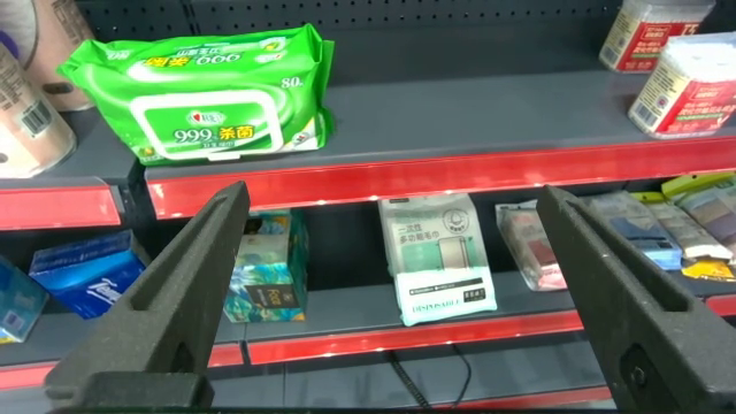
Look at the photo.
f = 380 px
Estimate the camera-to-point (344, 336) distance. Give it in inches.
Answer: 27.1
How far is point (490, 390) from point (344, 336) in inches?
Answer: 20.8
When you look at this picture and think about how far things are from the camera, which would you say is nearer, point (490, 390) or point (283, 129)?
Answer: point (283, 129)
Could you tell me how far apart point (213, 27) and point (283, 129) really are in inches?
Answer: 12.6
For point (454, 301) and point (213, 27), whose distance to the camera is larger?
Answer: point (454, 301)
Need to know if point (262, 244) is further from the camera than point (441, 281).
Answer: No.
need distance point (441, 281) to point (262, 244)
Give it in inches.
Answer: 12.6
